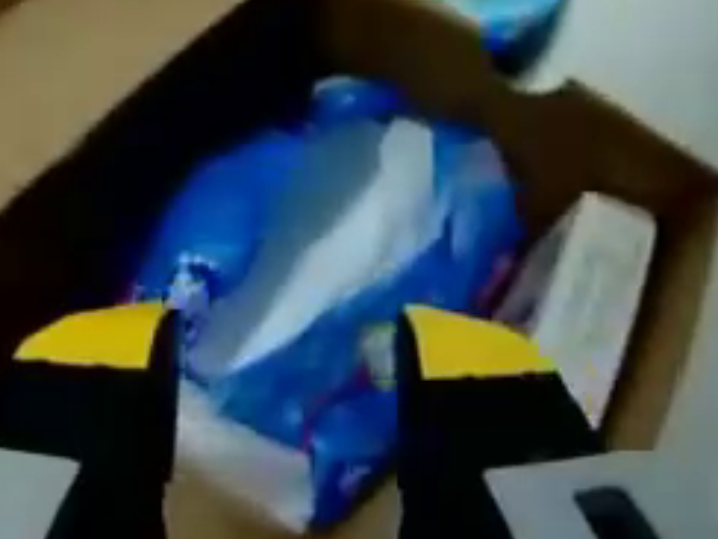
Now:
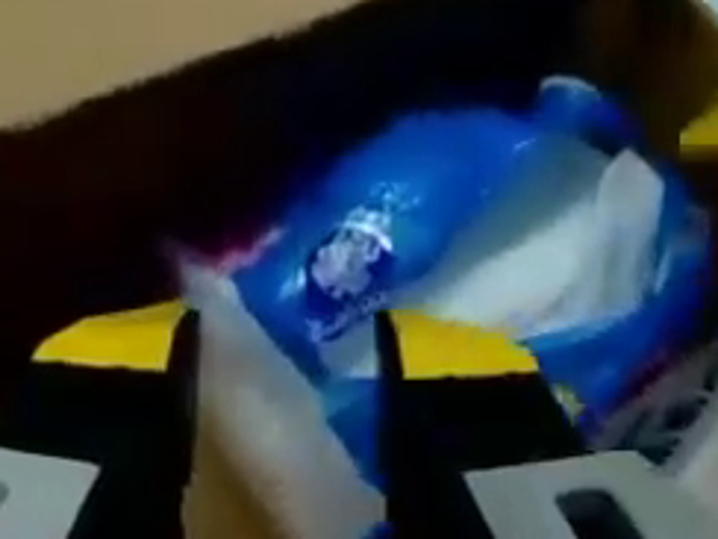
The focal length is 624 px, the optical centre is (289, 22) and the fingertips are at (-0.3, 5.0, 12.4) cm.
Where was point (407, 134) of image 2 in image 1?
[207, 177]
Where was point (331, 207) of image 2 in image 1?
[167, 254]
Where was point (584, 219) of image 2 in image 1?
[378, 188]
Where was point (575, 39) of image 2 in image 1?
[322, 46]
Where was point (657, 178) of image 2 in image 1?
[427, 131]
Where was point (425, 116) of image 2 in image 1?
[217, 160]
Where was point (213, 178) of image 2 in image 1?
[79, 264]
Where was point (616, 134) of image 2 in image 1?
[388, 107]
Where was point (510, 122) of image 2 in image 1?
[286, 137]
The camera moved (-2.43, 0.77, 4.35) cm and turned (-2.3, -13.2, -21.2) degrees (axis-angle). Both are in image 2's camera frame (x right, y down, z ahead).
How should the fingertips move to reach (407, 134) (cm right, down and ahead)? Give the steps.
In image 1: (207, 177)
Lens distortion: small
With the camera's turn undone = (207, 177) rotated by (2.3, 13.2, 21.2) degrees = (303, 136)
Parallax in x = 303 - 407 = -104 px
Pixels from centre = 303 - 289 = 14 px
Depth = (focal length * move right - pixels from centre * move ahead) / parallax = (624 * (-2.43) - 14 * 4.35) / (-104) = (-1516.32 - 60.9) / (-104) = -1577.22 / (-104) = 15.2 cm
Right of the camera = (x - centre x) * depth / focal length = (407 - 289) * 15.2 / 624 = 2.9 cm
Down from the camera = (y - centre y) * depth / focal length = (134 - 22) * 15.2 / 624 = 2.7 cm
From the fingertips = (right, down, depth) - fingertips = (2.9, 2.7, 15.2) - (-0.3, 5.0, 12.4) = (3.2, -2.3, 2.8) cm
Would the fingertips close on that exact spot? no
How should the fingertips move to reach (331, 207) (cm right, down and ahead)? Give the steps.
In image 1: (167, 254)
Lens distortion: too large to triangulate
Depth by eye ≈ 13.1 cm
Right of the camera = (x - centre x) * depth / focal length = (331 - 289) * 13.1 / 624 = 0.9 cm
Down from the camera = (y - centre y) * depth / focal length = (207 - 22) * 13.1 / 624 = 3.9 cm
From the fingertips = (right, down, depth) - fingertips = (0.9, 3.9, 13.1) - (-0.3, 5.0, 12.4) = (1.2, -1.1, 0.7) cm
Would the fingertips close on that exact spot? maybe
